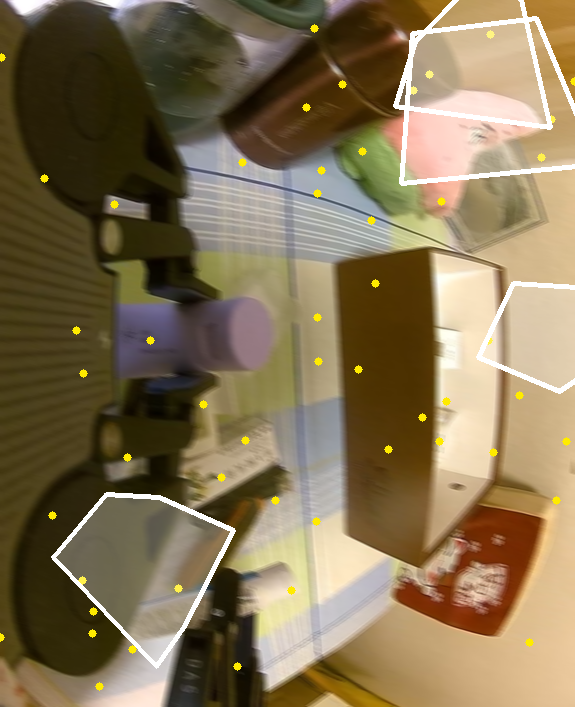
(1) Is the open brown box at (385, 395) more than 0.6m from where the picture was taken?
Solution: No
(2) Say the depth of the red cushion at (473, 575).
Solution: Estimated at 0.405m.
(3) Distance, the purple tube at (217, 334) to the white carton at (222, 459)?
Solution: About 0.170m.
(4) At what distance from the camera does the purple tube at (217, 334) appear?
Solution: Depth: 0.118m.
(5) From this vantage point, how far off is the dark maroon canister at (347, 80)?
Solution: It's 0.173m away.
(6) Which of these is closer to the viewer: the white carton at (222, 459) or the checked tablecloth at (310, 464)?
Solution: The white carton is closest.
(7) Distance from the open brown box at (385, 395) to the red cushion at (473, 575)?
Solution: It's about 0.378m.
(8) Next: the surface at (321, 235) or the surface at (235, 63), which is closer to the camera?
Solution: Pretty sure it's the surface at (235, 63).
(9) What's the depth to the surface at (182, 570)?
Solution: It's roughly 0.258m from the lens.
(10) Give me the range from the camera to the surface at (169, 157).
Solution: Roughly 0.080m from the viewpoint.
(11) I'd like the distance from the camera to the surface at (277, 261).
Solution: Roughly 0.315m from the viewpoint.
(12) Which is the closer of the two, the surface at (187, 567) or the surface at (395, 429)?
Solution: The surface at (187, 567), by the look of it.
